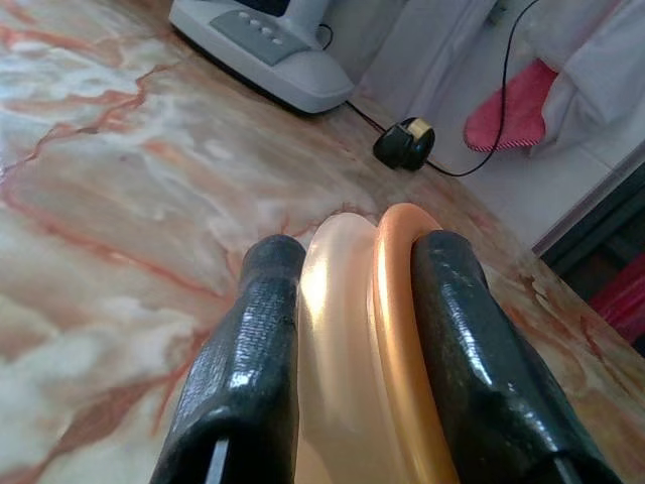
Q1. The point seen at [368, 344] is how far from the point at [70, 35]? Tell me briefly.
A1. Estimated: 0.414 metres.

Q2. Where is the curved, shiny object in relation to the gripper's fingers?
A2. Between the two fingers

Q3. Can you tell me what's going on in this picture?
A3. Two black gripper fingers hold a shiny, curved, orange-gold and cream object over a marble-patterned surface, with a pale device, a black cord and some hanging cloth in the background.

